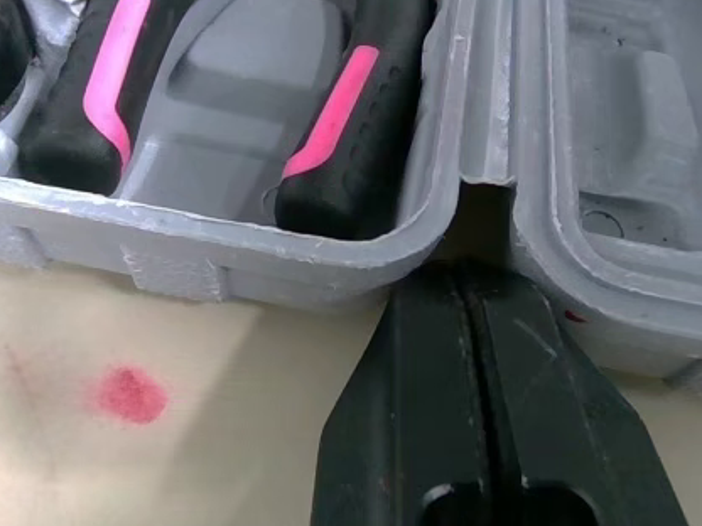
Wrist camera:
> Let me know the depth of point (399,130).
The camera is 9.6cm from point (399,130).
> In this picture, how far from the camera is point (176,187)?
Maybe 10.1cm.
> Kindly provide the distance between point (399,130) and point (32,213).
Roughly 4.9cm in a straight line.
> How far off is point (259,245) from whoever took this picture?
Approximately 7.9cm.
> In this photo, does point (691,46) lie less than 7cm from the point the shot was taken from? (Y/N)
N
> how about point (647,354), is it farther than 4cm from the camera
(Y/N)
Y
